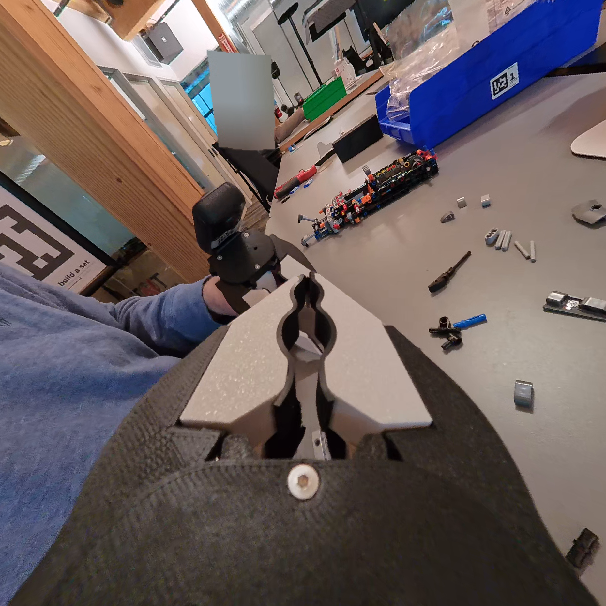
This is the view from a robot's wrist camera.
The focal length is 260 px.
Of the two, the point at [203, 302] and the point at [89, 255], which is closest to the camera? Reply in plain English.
When the point at [203, 302] and the point at [89, 255] are compared by distance to the camera, the closer is the point at [203, 302].
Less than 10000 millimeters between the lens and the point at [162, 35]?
yes
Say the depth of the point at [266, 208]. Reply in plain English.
In camera coordinates, the point at [266, 208] has a depth of 2438 millimeters.
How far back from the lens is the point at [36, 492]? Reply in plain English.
In camera coordinates, the point at [36, 492] has a depth of 176 millimeters.
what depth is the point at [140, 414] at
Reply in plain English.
Along the camera's viewing axis, the point at [140, 414] is 66 millimeters out.
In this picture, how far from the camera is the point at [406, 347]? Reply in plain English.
From where the picture was taken, the point at [406, 347] is about 86 millimeters away.
